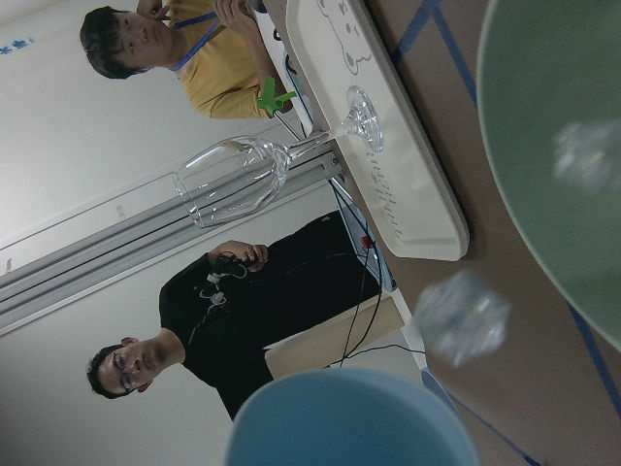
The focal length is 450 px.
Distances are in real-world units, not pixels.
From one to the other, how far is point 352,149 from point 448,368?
1.034 ft

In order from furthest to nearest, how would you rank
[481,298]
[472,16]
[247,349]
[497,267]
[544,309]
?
1. [247,349]
2. [481,298]
3. [497,267]
4. [544,309]
5. [472,16]

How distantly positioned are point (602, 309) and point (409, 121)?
0.220 meters

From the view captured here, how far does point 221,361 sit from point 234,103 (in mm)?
836

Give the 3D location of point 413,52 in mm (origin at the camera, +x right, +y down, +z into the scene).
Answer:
(70, -125, 309)

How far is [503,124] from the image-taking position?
6.26 inches

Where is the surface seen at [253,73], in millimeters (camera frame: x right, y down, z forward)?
(-184, -522, 1452)

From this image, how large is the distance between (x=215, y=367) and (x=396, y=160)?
0.956 m

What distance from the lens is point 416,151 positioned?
1.225ft

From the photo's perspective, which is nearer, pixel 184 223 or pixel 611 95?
pixel 611 95

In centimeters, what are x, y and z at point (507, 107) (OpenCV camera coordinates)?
(6.8, -4.4, 15.5)

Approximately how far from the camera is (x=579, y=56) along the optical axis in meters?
0.146

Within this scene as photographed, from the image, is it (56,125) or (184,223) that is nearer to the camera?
(184,223)

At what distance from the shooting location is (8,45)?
210.0 centimetres

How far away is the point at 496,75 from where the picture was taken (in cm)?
14.7

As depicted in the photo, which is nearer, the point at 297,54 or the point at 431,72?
the point at 431,72

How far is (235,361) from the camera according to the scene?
1221mm

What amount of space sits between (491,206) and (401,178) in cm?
14.0

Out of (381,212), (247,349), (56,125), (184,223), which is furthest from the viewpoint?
(56,125)

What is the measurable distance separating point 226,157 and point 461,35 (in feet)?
0.769

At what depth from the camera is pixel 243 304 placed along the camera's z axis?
1418mm

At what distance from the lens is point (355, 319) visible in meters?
1.245

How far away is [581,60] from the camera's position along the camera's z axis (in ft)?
0.481
